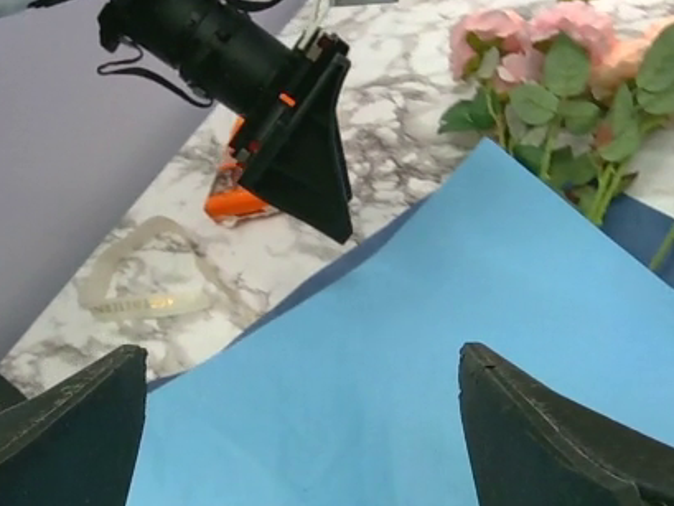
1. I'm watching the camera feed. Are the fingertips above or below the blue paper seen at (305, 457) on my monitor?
Above.
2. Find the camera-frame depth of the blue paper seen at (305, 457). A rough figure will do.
0.42 m.
